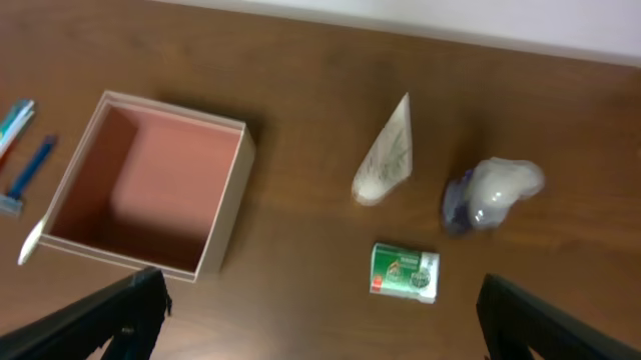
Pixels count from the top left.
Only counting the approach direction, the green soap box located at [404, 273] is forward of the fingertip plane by 10.4 inches.
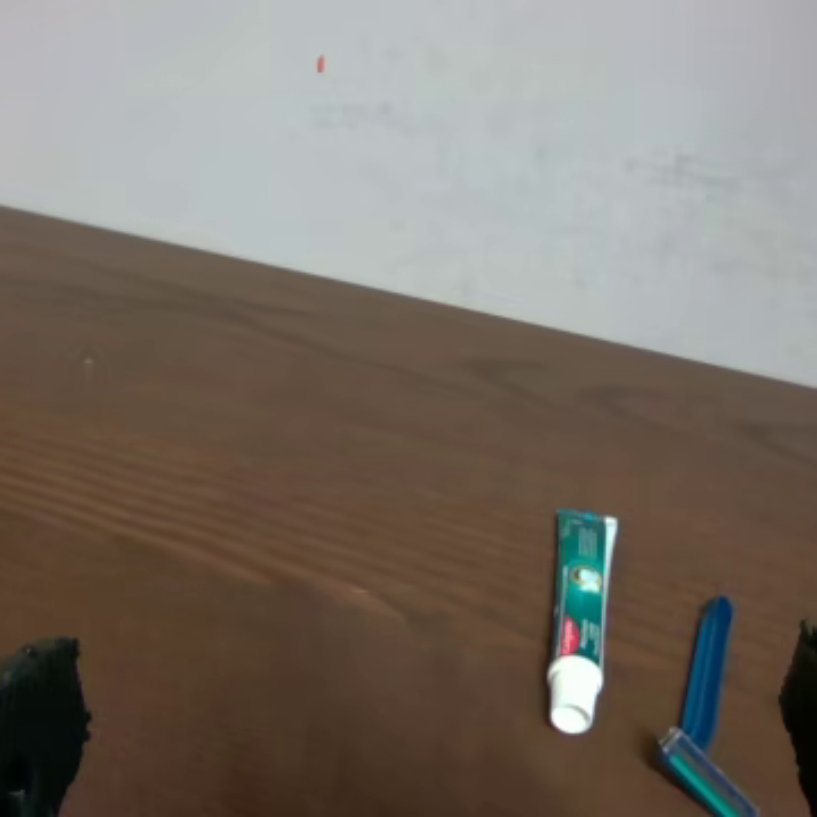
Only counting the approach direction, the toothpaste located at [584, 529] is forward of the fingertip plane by 9.3 inches.
